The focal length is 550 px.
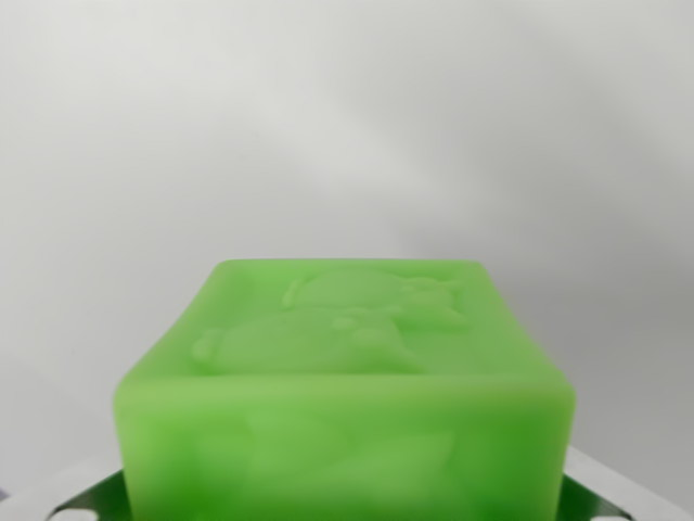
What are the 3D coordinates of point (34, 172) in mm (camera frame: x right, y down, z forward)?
(-129, -36, 222)

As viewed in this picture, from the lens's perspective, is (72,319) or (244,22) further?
(72,319)

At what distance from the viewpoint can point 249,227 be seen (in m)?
0.229

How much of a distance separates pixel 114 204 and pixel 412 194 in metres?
0.122

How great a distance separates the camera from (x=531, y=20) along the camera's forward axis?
0.209 m

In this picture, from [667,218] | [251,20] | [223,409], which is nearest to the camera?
[223,409]

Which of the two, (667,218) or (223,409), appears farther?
(667,218)

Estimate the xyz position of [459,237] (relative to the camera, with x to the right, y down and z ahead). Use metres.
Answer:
(0.044, -0.011, 0.231)

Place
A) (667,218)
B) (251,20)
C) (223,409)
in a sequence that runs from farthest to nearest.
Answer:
(667,218) → (251,20) → (223,409)

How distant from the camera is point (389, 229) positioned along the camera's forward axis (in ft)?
0.755

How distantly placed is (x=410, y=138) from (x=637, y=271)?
0.372 feet

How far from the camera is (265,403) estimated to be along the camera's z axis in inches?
2.67

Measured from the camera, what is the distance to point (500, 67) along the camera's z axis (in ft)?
0.699

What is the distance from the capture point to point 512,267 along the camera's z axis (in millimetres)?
235

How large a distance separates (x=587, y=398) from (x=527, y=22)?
6.48 inches

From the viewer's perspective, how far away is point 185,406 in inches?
2.67

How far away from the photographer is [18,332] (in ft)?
0.789

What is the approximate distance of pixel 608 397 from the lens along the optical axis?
0.253m

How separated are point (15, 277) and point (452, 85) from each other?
0.197 meters

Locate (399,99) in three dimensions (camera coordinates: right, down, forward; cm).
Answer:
(1.7, -6.4, 21.6)

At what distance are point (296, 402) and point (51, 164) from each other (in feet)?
0.654

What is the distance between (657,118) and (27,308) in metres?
0.272
